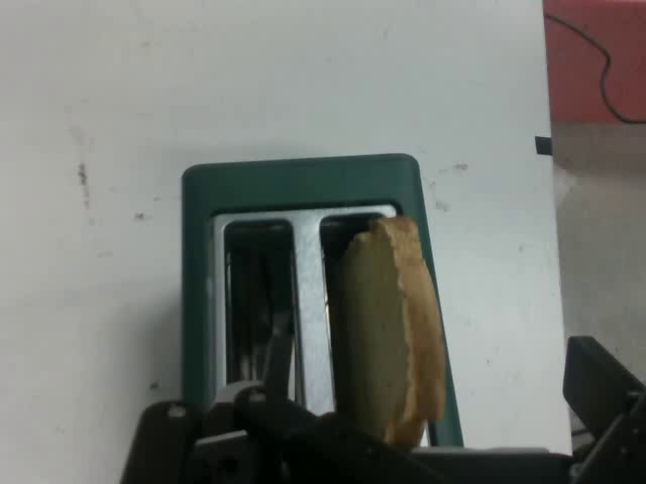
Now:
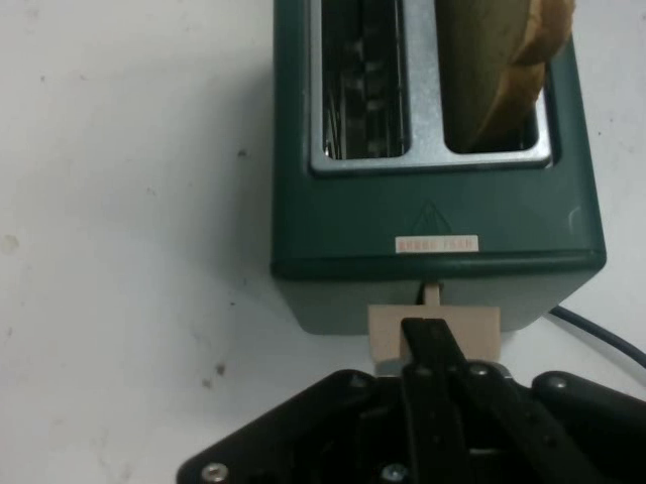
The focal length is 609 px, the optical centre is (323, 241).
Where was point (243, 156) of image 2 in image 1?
[155, 389]
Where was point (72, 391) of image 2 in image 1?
out of view
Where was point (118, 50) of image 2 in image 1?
[29, 277]
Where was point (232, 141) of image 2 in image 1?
[144, 373]
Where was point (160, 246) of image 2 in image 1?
out of view
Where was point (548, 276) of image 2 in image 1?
out of view
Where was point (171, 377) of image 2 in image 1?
out of view
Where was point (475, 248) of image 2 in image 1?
out of view
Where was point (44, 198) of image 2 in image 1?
out of view
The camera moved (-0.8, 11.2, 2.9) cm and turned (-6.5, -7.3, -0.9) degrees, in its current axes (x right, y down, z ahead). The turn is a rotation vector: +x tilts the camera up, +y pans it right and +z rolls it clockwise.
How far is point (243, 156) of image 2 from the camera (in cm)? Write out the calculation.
Same point in image 1: (155, 389)
Lens distortion: small
Corrected for the turn = (155, 389) rotated by (6.5, 7.3, 0.9) degrees = (237, 313)
Shift in y = 313 - 156 = 157 px
Pixels from centre = 313 - 241 = 72 px
Depth = (focal length * move down - pixels from centre * move ahead) / shift = (609 * 11.2 - 72 * 2.9) / 157 = (6820.8 - 208.8) / 157 = 6612 / 157 = 42.1 cm
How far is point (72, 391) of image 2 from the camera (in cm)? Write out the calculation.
Same point in image 1: out of view, so can't triangulate
Estimated depth: about 39.1 cm
